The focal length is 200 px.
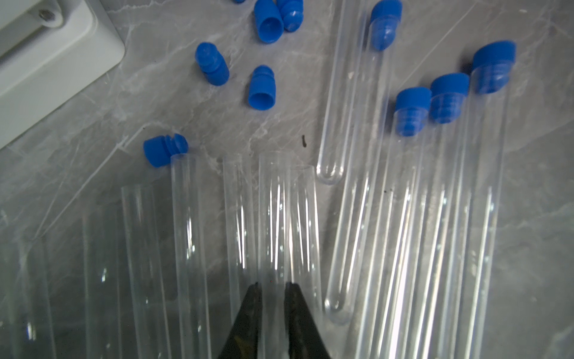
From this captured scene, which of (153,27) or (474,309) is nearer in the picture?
(474,309)

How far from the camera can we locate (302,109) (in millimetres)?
120

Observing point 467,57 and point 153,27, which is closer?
point 467,57

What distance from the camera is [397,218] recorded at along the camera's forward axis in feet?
0.35

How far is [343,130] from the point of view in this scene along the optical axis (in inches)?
4.56

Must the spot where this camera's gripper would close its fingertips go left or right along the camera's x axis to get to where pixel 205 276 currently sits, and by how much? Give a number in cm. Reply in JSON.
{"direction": "left", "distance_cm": 4.2}

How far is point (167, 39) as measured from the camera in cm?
13.3

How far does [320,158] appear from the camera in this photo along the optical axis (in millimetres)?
115

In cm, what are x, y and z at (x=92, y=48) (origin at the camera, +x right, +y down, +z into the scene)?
(-11.0, -7.3, 11.9)

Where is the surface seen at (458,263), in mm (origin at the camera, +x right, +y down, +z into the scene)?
(93, 40, 103)

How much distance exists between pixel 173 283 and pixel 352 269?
101 mm

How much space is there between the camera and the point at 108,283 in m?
0.12

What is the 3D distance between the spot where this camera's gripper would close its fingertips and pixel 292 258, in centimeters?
2.0

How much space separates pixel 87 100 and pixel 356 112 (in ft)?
0.57

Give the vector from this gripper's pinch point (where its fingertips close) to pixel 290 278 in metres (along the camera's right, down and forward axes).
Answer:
(0.006, 0.000, 0.015)

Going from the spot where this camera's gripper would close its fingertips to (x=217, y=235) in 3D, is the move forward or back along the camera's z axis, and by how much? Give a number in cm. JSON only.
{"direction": "forward", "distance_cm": 2.1}

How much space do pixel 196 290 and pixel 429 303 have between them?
0.407ft

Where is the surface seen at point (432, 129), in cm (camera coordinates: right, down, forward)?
(8.6, -2.6, 11.1)

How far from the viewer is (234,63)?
127 mm

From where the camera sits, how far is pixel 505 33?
0.11 meters

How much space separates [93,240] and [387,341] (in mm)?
176

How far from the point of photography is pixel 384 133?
113mm

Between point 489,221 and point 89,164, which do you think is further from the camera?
point 89,164

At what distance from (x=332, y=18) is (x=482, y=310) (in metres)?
0.17

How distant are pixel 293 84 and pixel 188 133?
0.231 ft
